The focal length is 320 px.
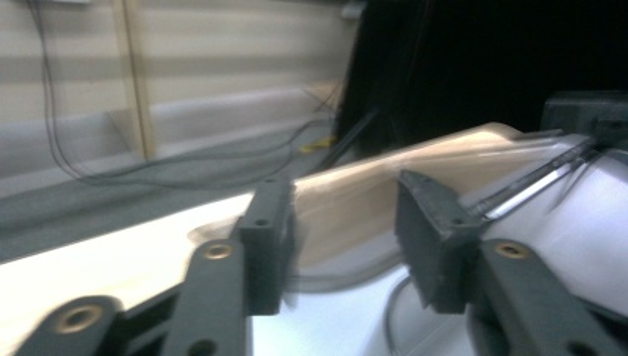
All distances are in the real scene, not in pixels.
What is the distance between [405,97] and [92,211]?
1.231 metres

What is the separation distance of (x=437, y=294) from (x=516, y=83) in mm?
1267

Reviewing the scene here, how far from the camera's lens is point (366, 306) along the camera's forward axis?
189 mm

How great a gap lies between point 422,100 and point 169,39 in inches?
39.61

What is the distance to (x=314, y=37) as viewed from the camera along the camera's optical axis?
57.53 inches

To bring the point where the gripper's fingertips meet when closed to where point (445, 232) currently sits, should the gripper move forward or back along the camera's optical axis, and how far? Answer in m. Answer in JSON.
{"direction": "back", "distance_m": 0.045}

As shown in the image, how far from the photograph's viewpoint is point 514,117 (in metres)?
1.123

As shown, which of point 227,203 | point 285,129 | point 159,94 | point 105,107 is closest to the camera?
point 227,203

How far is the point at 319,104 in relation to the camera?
1887 mm

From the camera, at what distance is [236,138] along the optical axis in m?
1.582

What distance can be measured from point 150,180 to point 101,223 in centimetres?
24.8

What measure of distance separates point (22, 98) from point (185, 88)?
1.574 ft

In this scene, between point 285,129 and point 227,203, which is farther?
point 285,129

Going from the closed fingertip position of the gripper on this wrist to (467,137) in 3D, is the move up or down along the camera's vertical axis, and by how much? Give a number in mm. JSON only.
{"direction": "up", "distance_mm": 69}

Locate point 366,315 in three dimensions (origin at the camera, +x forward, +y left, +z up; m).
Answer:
(0.185, -0.030, -0.079)

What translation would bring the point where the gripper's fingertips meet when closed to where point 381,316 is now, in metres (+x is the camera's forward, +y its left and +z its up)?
(0.072, -0.029, -0.072)

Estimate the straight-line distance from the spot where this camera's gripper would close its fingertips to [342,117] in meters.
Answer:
1.284

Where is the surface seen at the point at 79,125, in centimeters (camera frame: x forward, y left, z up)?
(137.9, 101.8, 23.0)

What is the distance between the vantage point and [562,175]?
0.576 ft

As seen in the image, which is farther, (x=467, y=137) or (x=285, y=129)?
(x=285, y=129)

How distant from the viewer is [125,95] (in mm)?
1105

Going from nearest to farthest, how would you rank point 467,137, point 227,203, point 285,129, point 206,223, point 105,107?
point 206,223 → point 227,203 → point 467,137 → point 105,107 → point 285,129

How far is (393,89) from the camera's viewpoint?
1.305 metres

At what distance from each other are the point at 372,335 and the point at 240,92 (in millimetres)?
1350

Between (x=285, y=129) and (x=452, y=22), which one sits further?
(x=285, y=129)

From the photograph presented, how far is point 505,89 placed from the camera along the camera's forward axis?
3.693ft

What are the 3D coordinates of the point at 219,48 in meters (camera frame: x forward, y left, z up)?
(1.221, 0.361, 0.496)
